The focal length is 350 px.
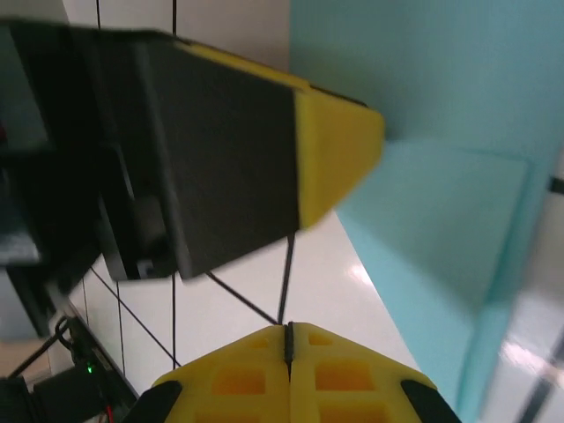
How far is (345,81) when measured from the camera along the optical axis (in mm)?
123

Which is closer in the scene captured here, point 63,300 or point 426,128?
point 63,300

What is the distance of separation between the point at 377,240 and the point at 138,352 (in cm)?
28.7

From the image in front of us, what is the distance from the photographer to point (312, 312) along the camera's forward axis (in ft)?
0.520

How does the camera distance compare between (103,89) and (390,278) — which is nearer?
(103,89)

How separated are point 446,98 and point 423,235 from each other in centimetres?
4.4

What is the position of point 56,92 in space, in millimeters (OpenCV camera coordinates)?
(-47, -25, 71)

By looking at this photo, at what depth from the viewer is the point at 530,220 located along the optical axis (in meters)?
0.094

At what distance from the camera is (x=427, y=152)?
109 millimetres

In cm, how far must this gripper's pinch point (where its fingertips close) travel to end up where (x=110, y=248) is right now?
5.5

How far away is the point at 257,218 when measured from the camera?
8.6 centimetres

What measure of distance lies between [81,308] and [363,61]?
0.460m

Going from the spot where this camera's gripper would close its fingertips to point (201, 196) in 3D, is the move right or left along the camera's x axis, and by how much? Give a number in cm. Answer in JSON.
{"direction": "left", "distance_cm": 2.1}

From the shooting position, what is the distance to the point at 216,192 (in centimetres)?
8.2

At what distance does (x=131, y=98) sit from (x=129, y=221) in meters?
0.035

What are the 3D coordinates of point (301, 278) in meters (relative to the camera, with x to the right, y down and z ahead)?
(0.009, 0.029, 0.159)

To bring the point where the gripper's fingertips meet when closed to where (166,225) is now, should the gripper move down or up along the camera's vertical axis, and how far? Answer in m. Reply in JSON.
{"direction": "up", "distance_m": 0.032}

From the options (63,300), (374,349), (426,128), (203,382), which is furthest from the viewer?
(374,349)

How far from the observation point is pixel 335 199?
95mm

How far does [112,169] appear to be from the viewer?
90mm

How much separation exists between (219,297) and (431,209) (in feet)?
0.455

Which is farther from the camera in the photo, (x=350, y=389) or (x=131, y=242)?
(x=131, y=242)

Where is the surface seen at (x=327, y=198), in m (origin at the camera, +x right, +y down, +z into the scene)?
(0.012, -0.004, 0.091)

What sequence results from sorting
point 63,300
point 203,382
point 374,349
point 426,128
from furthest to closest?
point 374,349 > point 426,128 > point 63,300 > point 203,382

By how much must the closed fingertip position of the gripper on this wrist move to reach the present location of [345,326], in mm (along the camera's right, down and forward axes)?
(25, 13, 54)

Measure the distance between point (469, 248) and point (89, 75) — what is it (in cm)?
11.3

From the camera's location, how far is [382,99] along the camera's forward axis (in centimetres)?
11.6
